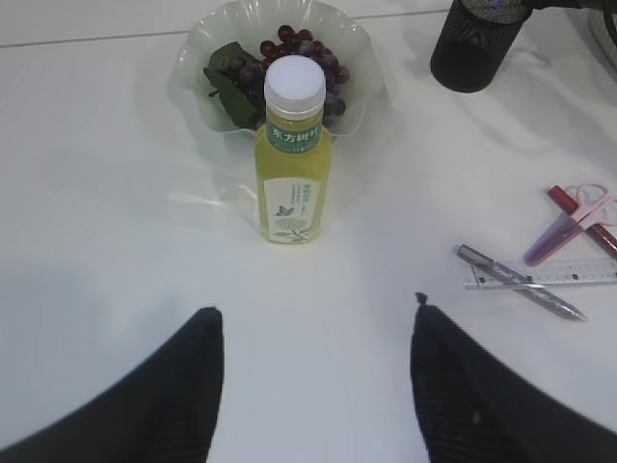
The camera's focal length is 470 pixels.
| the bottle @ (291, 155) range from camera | 34.9 cm |
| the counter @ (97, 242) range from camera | 46.5 cm |
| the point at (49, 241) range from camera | 46.3 cm |
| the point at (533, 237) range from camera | 49.5 cm |
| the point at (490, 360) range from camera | 9.2 cm |
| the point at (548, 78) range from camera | 60.2 cm |
